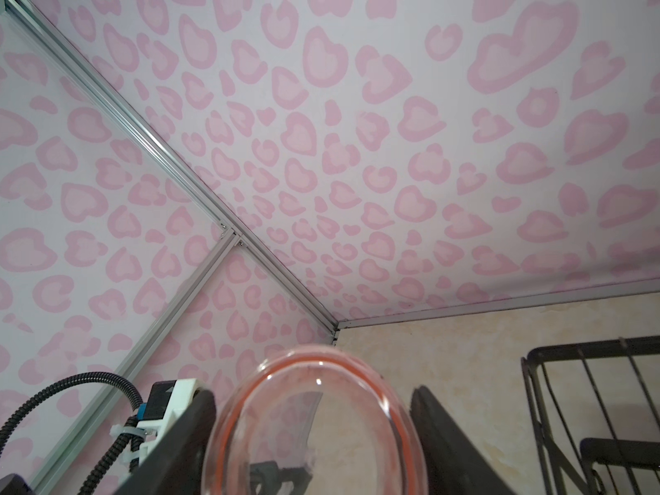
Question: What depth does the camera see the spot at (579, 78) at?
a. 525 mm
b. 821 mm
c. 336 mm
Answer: c. 336 mm

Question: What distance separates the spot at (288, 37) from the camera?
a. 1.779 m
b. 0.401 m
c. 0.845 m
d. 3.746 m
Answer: b. 0.401 m

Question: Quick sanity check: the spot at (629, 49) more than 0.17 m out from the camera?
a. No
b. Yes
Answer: b. Yes

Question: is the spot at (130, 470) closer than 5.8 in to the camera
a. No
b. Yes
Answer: a. No

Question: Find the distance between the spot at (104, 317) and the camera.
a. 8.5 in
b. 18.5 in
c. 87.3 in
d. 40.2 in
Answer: b. 18.5 in

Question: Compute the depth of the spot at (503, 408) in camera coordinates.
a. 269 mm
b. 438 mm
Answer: b. 438 mm

